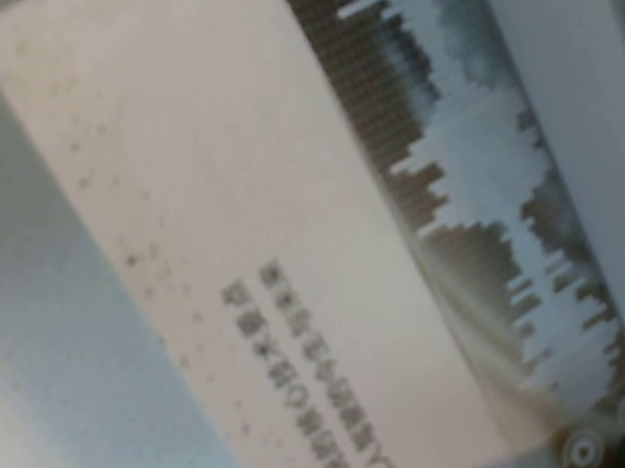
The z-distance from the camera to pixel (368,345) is 10 centimetres.
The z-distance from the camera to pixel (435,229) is 10 centimetres.
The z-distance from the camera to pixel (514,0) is 10 centimetres.
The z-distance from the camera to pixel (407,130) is 10 centimetres.
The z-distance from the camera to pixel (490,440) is 11 centimetres.
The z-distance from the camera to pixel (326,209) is 10 centimetres.
